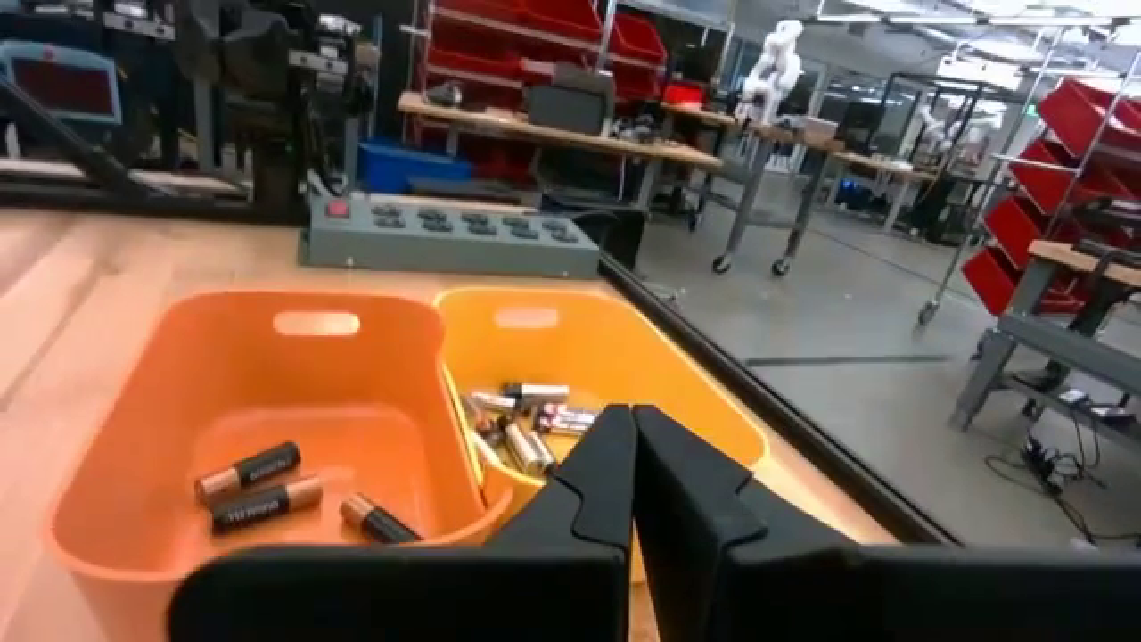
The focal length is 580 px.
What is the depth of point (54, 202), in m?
0.563
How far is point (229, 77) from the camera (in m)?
0.450
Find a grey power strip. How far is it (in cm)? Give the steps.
Pixel: (366, 234)
Endpoints: (306, 230), (598, 249)
Apparent size = √((598 - 306)² + (249 - 230)²) = 293 px
True size ≈ 30.9 cm
Distance from the camera = focal length · true size / apparent size = 580 · 30.9 / 293 = 61.2 cm
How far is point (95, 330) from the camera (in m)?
0.395
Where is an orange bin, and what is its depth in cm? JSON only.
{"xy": [271, 366], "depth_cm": 33.6}
